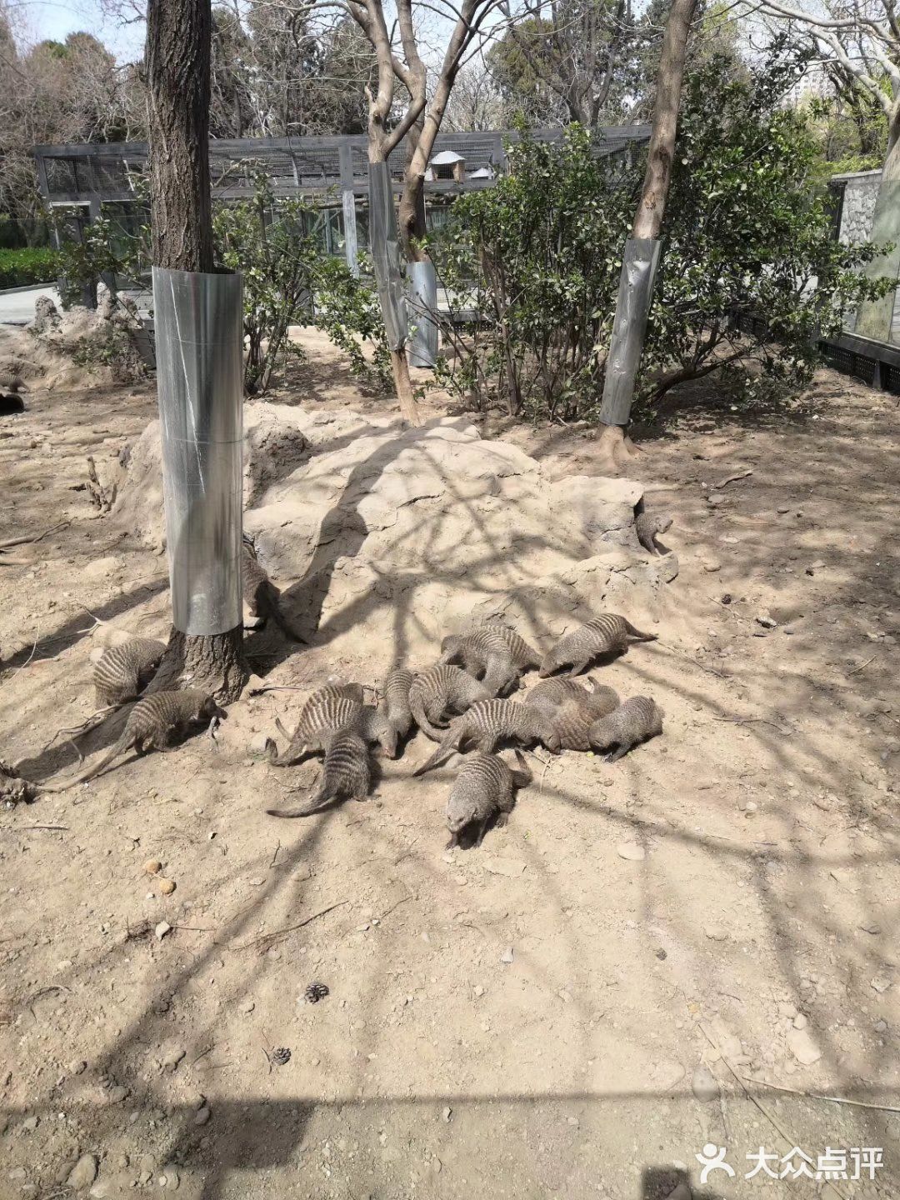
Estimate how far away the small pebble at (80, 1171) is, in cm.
234.2
